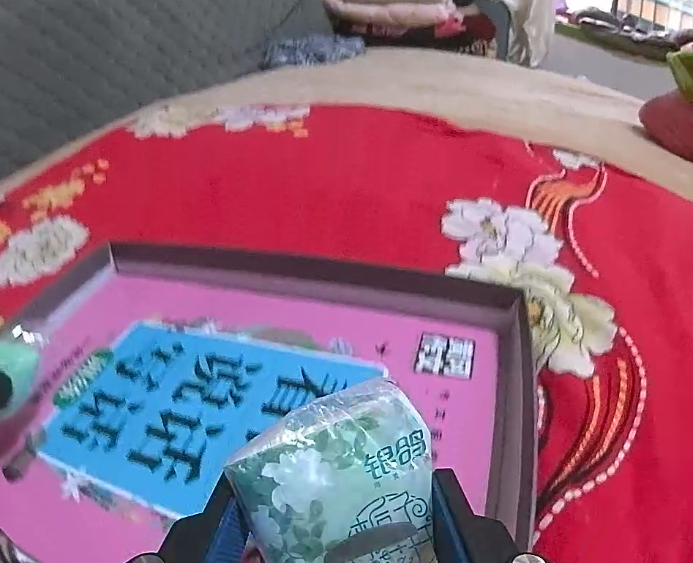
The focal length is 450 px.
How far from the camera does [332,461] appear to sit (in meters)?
0.098

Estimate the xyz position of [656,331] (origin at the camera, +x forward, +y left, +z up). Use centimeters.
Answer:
(25.2, -20.9, -2.4)

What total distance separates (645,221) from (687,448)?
282 mm

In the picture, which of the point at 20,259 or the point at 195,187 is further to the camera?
the point at 195,187

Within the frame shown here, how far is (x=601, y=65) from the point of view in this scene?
209.7cm

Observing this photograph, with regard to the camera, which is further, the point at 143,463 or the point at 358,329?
the point at 358,329

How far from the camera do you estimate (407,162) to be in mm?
460

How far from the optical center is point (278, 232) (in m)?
0.360

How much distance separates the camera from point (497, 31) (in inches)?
81.56

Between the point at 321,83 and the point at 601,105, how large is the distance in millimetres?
696

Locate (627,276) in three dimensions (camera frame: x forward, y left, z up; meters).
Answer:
(0.304, -0.218, 0.013)

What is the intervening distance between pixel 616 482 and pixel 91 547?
0.239m

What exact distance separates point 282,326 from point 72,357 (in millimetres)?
137

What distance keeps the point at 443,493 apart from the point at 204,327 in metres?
0.203

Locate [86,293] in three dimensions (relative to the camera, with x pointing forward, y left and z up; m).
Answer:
(0.297, 0.192, -0.002)

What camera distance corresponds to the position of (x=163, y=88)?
89.4cm

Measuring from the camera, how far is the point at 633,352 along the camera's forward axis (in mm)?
235

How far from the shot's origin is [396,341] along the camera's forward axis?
25.0cm

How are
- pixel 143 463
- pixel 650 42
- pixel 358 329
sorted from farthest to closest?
pixel 650 42 > pixel 358 329 > pixel 143 463

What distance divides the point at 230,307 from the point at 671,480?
0.275 meters

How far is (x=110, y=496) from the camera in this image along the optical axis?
0.533 feet

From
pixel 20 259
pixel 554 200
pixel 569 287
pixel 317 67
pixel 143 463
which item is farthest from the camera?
pixel 317 67

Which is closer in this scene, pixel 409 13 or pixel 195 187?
pixel 195 187
